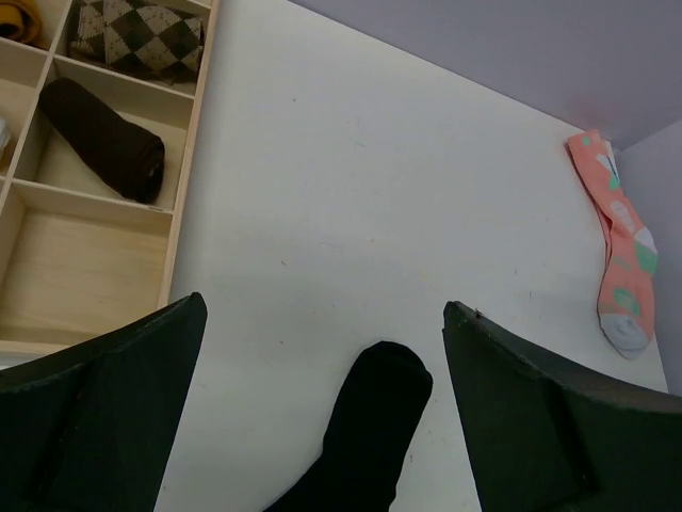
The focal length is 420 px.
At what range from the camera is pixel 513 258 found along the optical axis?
54.8 cm

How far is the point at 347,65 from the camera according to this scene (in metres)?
0.520

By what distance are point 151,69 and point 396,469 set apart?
1.406ft

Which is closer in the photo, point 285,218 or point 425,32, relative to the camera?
point 285,218

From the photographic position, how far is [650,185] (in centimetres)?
72.0

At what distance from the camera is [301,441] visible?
14.24 inches

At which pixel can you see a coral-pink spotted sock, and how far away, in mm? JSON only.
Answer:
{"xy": [618, 256], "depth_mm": 639}

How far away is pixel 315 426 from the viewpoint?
371 millimetres

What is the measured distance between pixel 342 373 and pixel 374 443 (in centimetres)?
7.0

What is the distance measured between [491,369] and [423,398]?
34.1 cm

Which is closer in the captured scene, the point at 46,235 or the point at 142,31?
the point at 46,235

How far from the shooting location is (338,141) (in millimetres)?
478

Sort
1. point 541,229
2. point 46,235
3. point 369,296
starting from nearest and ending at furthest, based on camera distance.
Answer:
point 46,235 < point 369,296 < point 541,229

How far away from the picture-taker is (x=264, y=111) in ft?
1.465

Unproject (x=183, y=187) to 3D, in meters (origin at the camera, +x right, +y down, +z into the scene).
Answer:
(-0.124, -0.057, 0.333)

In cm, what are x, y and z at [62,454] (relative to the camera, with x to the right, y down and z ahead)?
(-5.1, 3.6, 7.5)

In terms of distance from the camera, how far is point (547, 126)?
0.678 m

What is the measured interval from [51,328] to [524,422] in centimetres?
33.5
